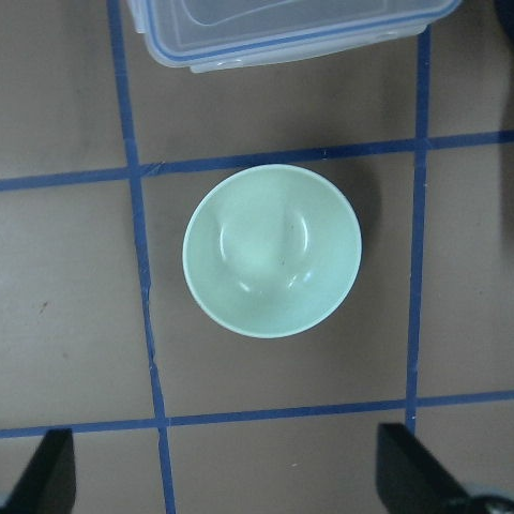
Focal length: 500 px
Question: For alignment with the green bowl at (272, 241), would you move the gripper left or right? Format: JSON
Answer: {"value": "right"}

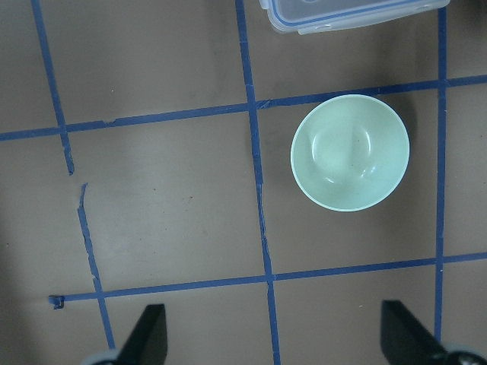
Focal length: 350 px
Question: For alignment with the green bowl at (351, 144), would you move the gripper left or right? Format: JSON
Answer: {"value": "right"}

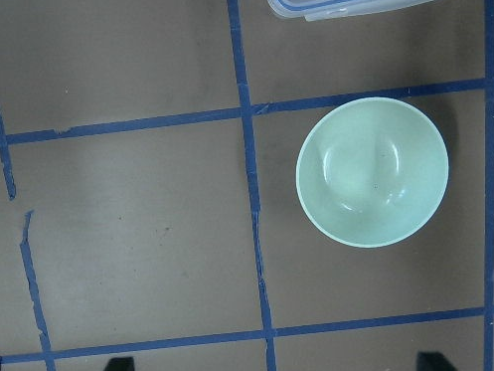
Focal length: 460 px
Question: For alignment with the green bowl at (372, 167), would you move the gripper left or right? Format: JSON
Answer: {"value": "right"}

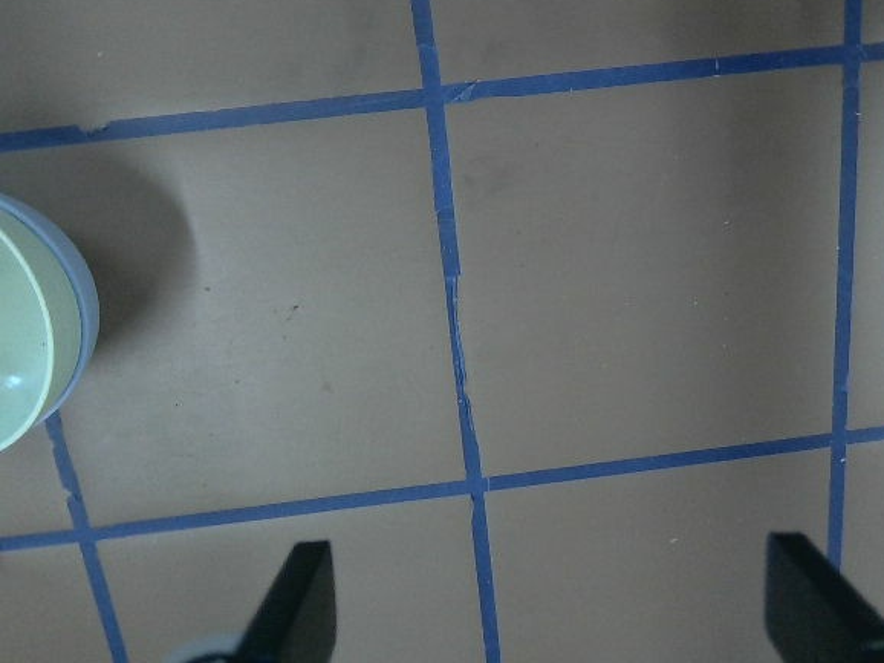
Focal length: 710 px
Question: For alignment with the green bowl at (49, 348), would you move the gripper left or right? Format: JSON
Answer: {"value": "left"}

